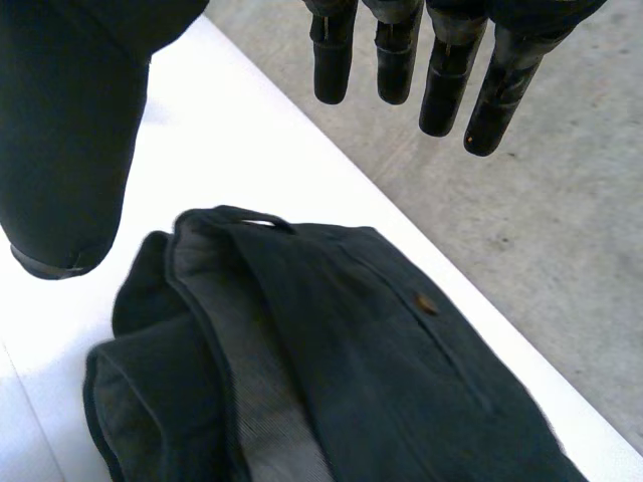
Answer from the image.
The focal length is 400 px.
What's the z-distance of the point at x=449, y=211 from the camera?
approximately 23.4 inches
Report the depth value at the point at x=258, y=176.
approximately 15.8 inches
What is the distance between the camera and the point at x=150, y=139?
approximately 13.1 inches
